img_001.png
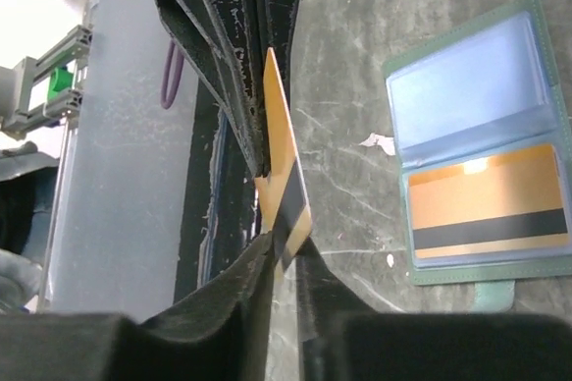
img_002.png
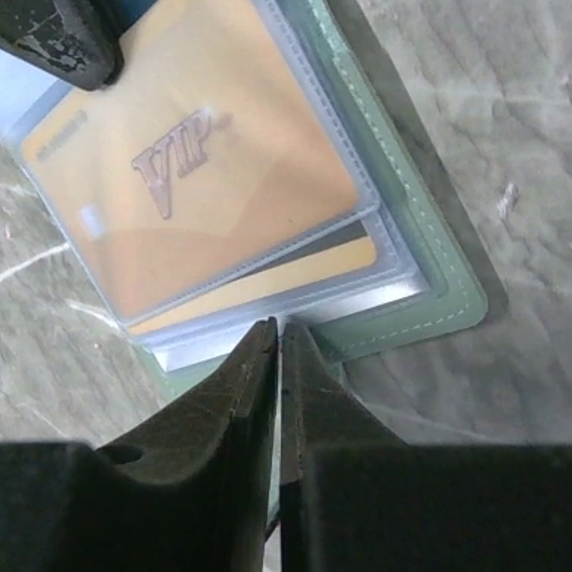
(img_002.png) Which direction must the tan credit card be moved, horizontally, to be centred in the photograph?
Right
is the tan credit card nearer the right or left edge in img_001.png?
Right
